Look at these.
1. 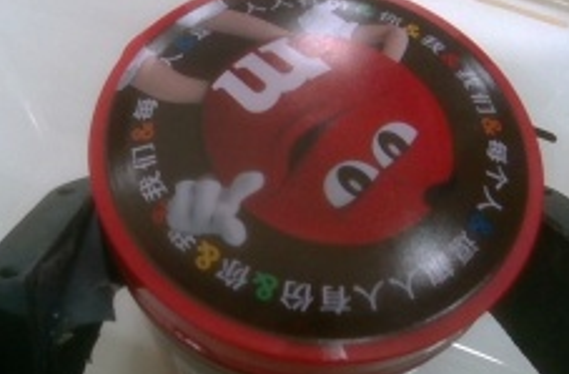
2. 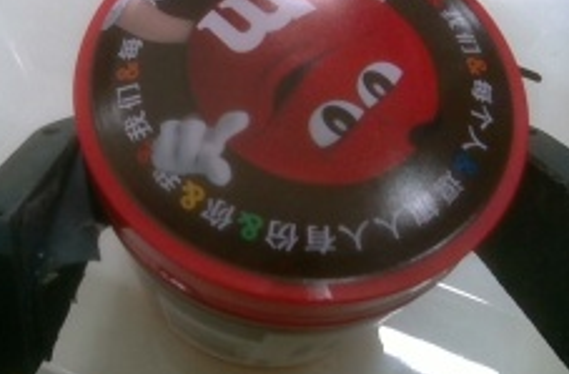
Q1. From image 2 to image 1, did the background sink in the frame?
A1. yes

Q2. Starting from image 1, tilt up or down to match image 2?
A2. down

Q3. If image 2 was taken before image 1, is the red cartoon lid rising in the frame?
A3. no

